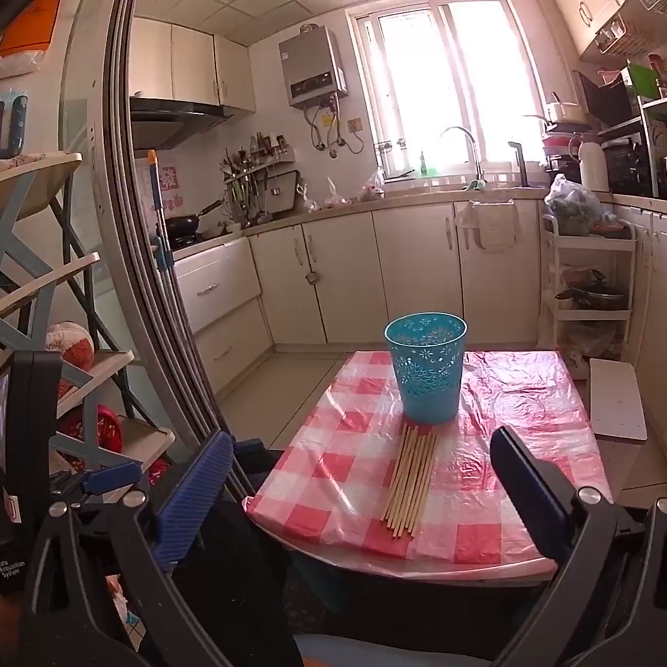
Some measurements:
Which side of the image would the blue basket seen at (428,399) move toward on its way to the red-and-white checked cloth seen at (322,498), the left or the right? -> left
Is the blue basket seen at (428,399) under 0.07 meters wide? Answer yes or no. -> no
